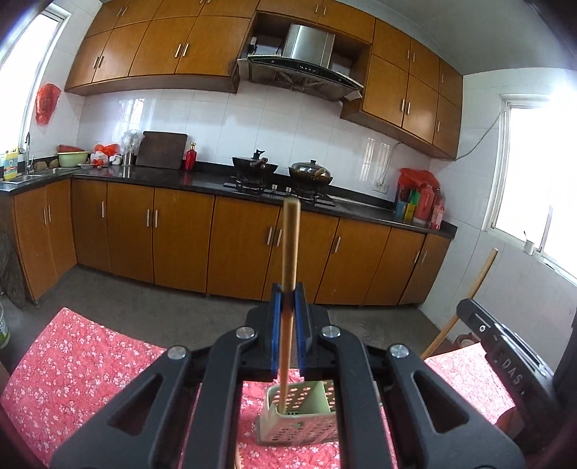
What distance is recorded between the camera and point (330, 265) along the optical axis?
143.8 centimetres

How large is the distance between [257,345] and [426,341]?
1.868 metres

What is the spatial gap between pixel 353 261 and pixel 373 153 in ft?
3.363

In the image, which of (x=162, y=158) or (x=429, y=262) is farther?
(x=429, y=262)

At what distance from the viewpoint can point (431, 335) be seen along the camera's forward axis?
4.670 ft

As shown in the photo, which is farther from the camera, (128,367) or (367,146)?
(367,146)

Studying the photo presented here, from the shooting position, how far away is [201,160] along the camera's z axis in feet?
5.207

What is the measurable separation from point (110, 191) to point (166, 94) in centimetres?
94.9

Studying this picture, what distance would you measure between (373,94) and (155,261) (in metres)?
1.880

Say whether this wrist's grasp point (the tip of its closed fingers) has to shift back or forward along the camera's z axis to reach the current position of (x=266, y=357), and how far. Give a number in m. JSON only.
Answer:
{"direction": "back", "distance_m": 0.066}

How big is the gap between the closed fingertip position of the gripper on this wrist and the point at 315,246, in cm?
125.5

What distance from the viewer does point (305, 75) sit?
1.149 meters

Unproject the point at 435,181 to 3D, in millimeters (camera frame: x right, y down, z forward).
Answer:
(1413, -519, 1734)

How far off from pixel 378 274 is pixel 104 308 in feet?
6.228

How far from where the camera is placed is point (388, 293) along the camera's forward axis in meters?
1.631

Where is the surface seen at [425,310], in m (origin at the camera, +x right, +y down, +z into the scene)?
(1.315, 0.709, 1.732)

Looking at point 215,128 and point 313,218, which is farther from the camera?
point 215,128

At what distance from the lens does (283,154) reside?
1.683 meters

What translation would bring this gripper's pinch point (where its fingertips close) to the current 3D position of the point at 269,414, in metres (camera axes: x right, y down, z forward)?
(-0.019, 0.152, 0.044)

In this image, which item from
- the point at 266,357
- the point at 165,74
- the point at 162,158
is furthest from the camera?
the point at 162,158

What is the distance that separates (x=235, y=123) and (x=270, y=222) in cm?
89.4

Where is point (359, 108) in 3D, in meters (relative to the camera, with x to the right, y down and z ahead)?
(0.511, -0.907, 1.336)

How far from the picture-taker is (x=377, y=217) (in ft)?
4.720

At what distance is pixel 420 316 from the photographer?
168.6 cm

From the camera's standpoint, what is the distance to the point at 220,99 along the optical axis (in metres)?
1.451

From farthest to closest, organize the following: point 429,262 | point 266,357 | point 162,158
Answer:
point 429,262 > point 162,158 > point 266,357

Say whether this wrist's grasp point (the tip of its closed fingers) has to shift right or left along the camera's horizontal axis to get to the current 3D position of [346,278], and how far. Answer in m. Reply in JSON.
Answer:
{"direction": "right", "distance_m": 0.411}
